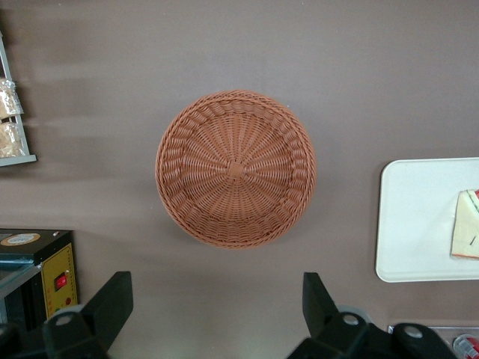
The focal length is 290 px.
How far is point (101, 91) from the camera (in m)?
0.560
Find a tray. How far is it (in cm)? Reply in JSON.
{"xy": [419, 225], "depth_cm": 60.5}
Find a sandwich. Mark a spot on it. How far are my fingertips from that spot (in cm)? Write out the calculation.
Where the fingertips would meet: at (219, 276), depth ≈ 16.3 cm
Sandwich: at (467, 234), depth ≈ 60.6 cm
Forward = object depth − fingertip depth = 60.6 − 16.3 = 44.3 cm
Right of the fingertips ≈ 48.6 cm
Down from the fingertips ≈ 5.5 cm
Straight-line distance = √(forward² + right² + down²) = √(44.3² + 48.6² + 5.5²) = 66.0 cm
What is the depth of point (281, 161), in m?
0.569
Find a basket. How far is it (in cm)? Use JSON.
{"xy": [236, 167], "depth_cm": 57.2}
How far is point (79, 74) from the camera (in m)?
0.554
